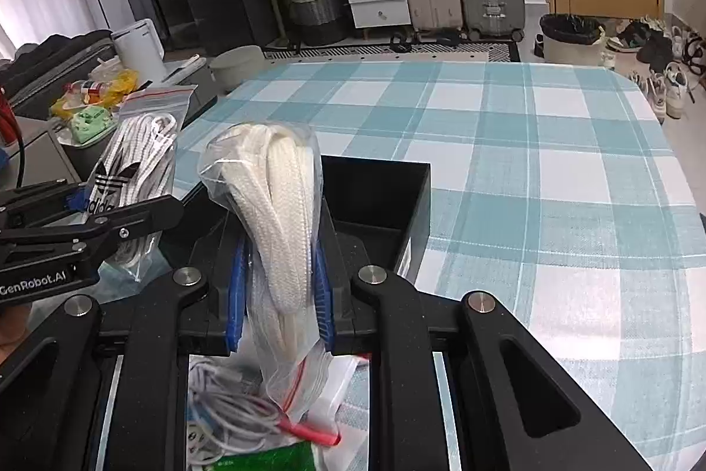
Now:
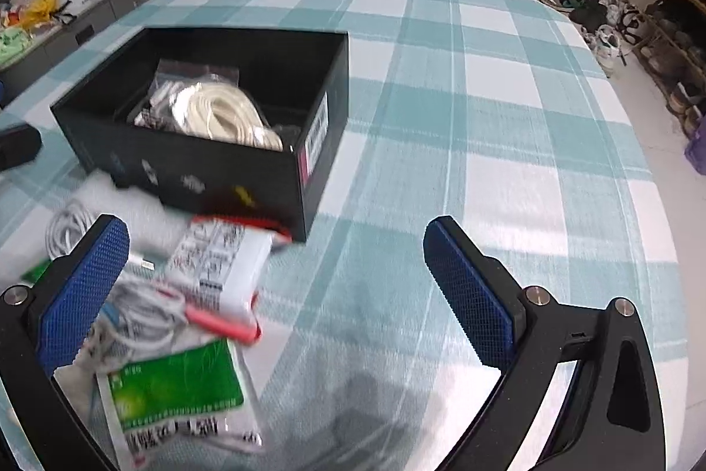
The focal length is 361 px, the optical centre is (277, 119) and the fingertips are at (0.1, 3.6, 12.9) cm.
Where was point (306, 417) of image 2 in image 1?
out of view
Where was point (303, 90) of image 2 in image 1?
[389, 215]
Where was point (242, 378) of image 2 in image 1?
out of view
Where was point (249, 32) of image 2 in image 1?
[341, 165]
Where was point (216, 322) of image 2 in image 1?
[303, 429]
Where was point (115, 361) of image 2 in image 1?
[210, 455]
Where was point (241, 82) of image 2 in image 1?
[330, 213]
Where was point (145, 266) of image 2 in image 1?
[244, 382]
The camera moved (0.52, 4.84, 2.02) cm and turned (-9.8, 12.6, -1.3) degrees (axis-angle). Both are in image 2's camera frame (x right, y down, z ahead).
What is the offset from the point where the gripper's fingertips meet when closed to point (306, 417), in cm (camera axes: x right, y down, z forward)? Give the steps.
Match in image 1: out of view, so can't triangulate
Depth ≈ 12.1 cm
Right of the camera ≈ 1.3 cm
Down from the camera ≈ 13.4 cm
Offset = (right, down, depth) - fingertips = (1.3, 13.4, 12.1) - (0.1, 3.6, 12.9) = (1.2, 9.8, -0.8) cm
Would closing now pinch that exact spot? no
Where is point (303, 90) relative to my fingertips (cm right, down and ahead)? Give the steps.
Match in image 1: (389, 215)
Lens distortion: too large to triangulate
Depth ≈ 27.5 cm
Right of the camera = (x - centre x) × depth / focal length = (303 - 277) × 27.5 / 361 = 2.0 cm
Down from the camera = (y - centre y) × depth / focal length = (90 - 119) × 27.5 / 361 = -2.2 cm
Offset = (right, down, depth) - fingertips = (2.0, -2.2, 27.5) - (0.1, 3.6, 12.9) = (1.9, -5.8, 14.6) cm
Would closing now pinch that exact spot? no
